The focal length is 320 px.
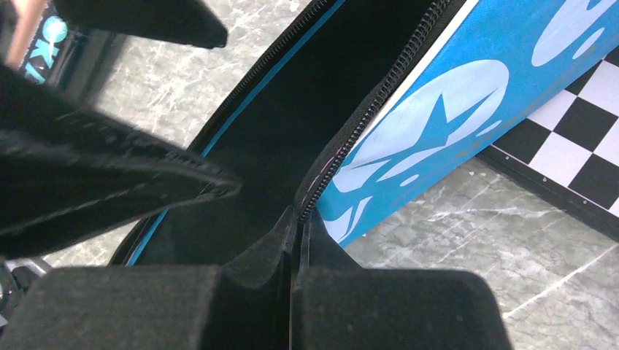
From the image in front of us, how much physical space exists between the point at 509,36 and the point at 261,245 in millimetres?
126

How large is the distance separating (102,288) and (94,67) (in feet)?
1.517

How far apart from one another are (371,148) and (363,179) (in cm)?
2.1

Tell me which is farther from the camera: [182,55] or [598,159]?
[182,55]

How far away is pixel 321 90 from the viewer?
15.7 centimetres

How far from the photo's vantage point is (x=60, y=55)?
1.147 feet

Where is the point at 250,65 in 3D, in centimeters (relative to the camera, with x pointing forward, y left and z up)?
(36.0, 7.4, 12.3)

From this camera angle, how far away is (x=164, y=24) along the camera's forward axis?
158mm

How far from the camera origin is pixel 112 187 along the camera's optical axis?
10.5 cm

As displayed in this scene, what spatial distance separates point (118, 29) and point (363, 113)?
134 millimetres

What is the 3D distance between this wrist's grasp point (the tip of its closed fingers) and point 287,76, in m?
0.065

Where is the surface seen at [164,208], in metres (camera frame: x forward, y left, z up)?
(0.127, 0.061, -0.014)

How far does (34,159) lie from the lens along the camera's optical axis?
0.276 ft

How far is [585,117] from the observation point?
268 millimetres

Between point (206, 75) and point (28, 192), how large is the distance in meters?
0.306

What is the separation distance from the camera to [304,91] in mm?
157

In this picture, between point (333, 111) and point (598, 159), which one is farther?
point (598, 159)

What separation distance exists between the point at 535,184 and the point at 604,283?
0.361ft

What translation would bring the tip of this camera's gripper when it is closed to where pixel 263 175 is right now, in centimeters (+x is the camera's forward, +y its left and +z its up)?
(3.6, 2.5, 1.8)

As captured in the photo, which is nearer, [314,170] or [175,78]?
[314,170]

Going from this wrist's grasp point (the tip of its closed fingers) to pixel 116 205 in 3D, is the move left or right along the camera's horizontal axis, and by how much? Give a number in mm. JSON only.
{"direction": "left", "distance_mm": 66}

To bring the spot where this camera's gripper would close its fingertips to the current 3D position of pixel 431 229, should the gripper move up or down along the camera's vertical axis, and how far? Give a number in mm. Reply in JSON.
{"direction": "down", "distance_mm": 37}

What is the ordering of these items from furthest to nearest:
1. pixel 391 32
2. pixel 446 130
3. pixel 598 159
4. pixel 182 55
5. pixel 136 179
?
pixel 182 55 > pixel 598 159 > pixel 446 130 > pixel 391 32 > pixel 136 179

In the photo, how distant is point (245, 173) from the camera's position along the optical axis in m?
0.187

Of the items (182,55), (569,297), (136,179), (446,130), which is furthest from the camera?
(182,55)

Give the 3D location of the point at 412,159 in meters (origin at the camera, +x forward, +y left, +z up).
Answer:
(0.161, -0.050, 0.007)

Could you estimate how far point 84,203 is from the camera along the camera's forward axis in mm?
104
